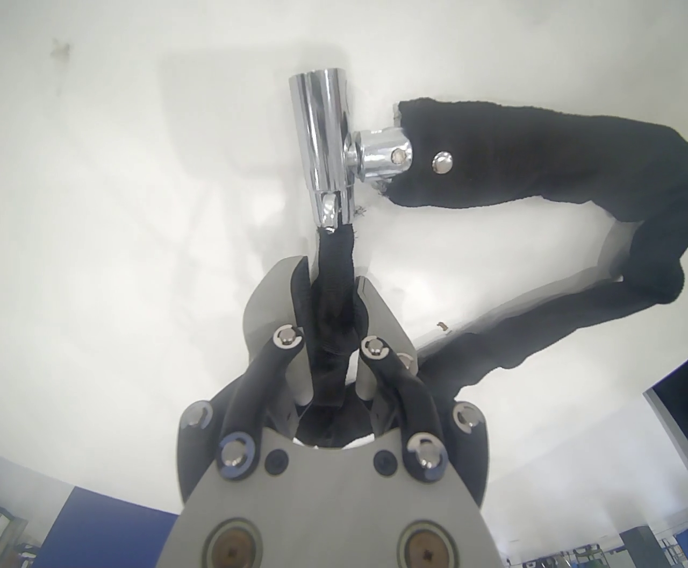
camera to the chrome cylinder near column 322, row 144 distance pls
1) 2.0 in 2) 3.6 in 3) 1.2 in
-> 2
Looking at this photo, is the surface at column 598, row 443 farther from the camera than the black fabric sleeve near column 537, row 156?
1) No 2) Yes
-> 2
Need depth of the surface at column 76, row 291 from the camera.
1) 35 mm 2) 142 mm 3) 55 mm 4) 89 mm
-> 2
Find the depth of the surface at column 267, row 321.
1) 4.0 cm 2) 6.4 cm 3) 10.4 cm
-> 3
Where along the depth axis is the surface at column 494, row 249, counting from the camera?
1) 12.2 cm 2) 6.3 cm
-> 1
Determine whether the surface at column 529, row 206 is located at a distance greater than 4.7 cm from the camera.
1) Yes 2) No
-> 1
